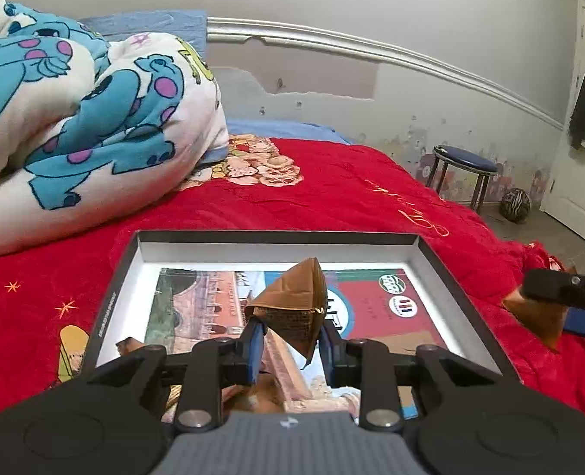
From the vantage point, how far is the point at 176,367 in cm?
8.7

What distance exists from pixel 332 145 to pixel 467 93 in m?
1.223

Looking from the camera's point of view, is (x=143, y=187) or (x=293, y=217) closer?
(x=143, y=187)

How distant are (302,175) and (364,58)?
3.078ft

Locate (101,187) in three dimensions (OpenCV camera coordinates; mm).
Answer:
(-235, -63, 345)

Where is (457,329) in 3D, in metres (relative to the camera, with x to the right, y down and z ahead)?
(0.163, 0.090, 0.278)

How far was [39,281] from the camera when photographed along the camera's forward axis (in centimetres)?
26.9

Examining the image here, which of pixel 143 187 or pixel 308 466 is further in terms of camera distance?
pixel 143 187

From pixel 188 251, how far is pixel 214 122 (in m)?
0.326

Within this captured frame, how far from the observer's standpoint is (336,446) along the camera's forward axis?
5.1 centimetres

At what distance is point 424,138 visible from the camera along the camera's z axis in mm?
1504

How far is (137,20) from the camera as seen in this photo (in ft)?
2.736

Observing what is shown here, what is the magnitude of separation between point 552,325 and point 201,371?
19.1 cm

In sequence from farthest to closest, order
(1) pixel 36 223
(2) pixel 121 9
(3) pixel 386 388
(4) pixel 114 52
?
(2) pixel 121 9 → (4) pixel 114 52 → (1) pixel 36 223 → (3) pixel 386 388

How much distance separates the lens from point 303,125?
3.335 feet

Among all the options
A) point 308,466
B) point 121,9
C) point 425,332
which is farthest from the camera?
point 121,9

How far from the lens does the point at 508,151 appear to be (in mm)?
1795

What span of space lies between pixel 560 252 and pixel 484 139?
96.7 cm

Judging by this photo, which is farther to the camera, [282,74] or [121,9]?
[282,74]

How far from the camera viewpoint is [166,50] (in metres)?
0.413

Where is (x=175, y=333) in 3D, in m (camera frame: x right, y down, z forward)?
(-0.099, 0.080, 0.249)

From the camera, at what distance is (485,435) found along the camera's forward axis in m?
0.046

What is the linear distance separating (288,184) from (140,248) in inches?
11.42
